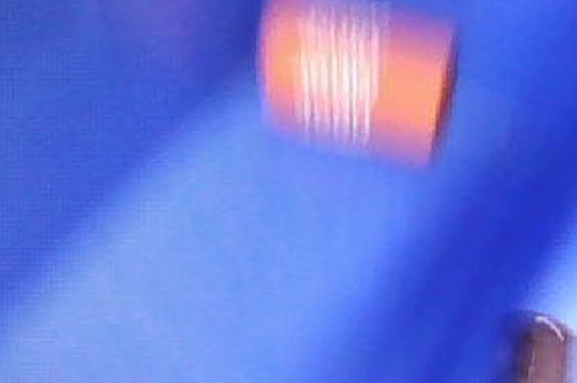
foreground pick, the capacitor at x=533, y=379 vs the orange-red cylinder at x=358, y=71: The capacitor.
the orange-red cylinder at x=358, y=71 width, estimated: 8.9 cm.
